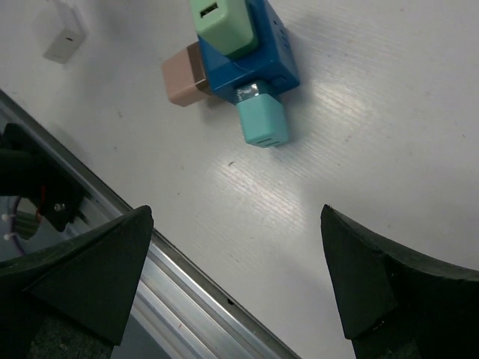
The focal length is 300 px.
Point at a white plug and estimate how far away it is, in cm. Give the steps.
Location: (57, 28)
Opposite edges: (37, 16), (78, 47)
Span in pixels = sqrt((78 - 37)**2 + (47 - 16)**2) = 51 px
Real span ~ 6.9 cm
Depth = focal length * real span / span in pixels = 300 * 6.9 / 51 = 40.6 cm
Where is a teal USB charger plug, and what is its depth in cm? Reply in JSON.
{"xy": [223, 22], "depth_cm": 17.3}
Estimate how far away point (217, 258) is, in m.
0.290
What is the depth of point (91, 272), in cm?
9.3
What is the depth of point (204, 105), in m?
0.300
